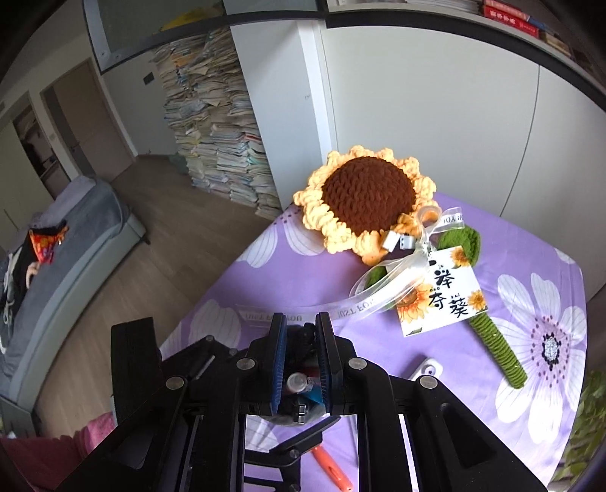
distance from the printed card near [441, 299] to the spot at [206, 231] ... 1.242 m
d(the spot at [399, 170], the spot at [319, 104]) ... 0.390 m
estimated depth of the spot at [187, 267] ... 1.093 m
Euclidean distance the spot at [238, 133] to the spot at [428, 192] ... 0.895 m
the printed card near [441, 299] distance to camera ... 0.222 m
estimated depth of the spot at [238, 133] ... 0.905 m
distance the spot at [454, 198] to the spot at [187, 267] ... 1.145 m
